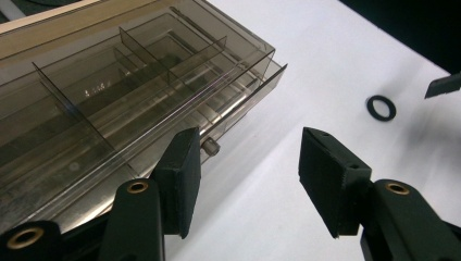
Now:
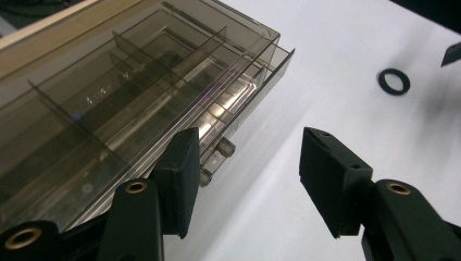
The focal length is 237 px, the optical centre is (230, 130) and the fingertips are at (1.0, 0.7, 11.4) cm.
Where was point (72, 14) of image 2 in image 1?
[83, 7]
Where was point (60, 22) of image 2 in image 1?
[70, 12]
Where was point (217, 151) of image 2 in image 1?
[203, 149]
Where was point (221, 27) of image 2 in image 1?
[221, 36]
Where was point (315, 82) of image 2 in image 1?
[306, 99]
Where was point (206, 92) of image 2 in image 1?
[198, 93]
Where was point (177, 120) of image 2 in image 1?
[168, 115]
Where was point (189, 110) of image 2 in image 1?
[180, 107]
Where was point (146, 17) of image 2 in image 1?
[153, 19]
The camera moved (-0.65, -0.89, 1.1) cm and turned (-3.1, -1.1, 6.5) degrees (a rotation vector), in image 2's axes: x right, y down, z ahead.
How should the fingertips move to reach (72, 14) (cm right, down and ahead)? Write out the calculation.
Same point in image 1: (83, 7)
Lens distortion: small
With the camera's turn undone = (83, 7) rotated by (3.1, 1.1, -6.5) degrees = (71, 10)
Disparity in y = 10 − 14 = -4 px, too small to triangulate
Depth by eye ≈ 17.9 cm
Right of the camera ≈ -12.1 cm
Down from the camera ≈ -8.9 cm
Offset = (right, down, depth) − fingertips = (-12.1, -8.9, 17.9) − (1.0, 0.7, 11.4) = (-13.1, -9.6, 6.5) cm
Between the fingers? no
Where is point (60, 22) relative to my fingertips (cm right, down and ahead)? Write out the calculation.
Same point in image 1: (70, 12)
Lens distortion: small
With the camera's turn undone = (70, 12) rotated by (3.1, 1.1, -6.5) degrees = (59, 16)
Disparity in y = 16 − 22 = -6 px, too small to triangulate
Depth by eye ≈ 17.5 cm
Right of the camera ≈ -12.7 cm
Down from the camera ≈ -8.1 cm
Offset = (right, down, depth) − fingertips = (-12.7, -8.1, 17.5) − (1.0, 0.7, 11.4) = (-13.7, -8.8, 6.1) cm
Between the fingers? no
